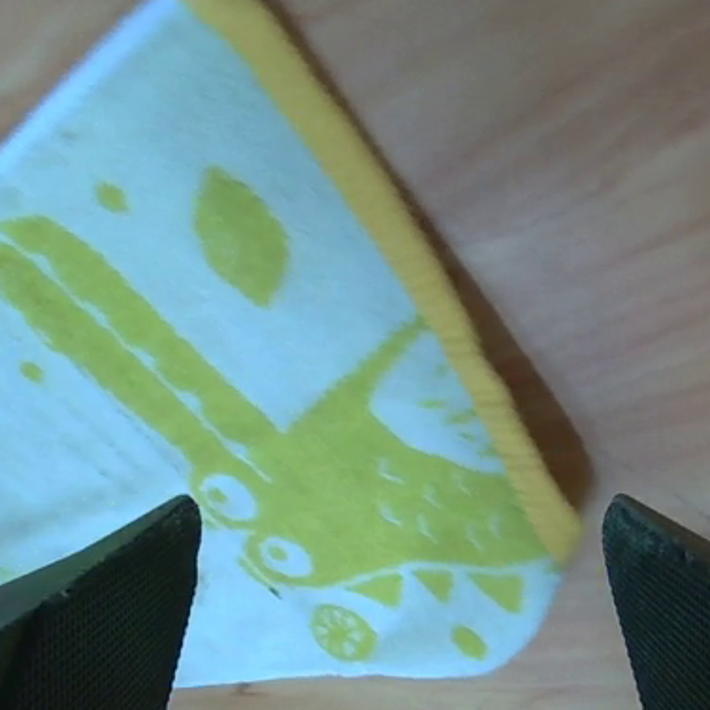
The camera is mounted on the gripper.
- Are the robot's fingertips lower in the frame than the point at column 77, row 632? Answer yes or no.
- no
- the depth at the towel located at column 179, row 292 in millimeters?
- 226 mm
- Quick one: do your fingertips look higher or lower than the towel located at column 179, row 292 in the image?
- lower
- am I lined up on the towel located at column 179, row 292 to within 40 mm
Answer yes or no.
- no
